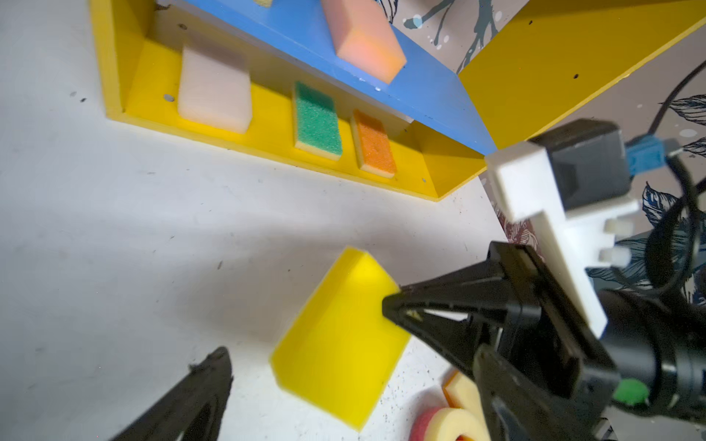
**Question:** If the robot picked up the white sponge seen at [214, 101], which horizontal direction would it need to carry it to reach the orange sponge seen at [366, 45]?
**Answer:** right

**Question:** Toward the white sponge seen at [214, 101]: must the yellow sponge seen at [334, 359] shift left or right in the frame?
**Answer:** left

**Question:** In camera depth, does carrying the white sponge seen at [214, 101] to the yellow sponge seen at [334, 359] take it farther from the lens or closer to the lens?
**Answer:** closer

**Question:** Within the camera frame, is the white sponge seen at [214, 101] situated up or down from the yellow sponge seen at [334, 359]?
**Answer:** up

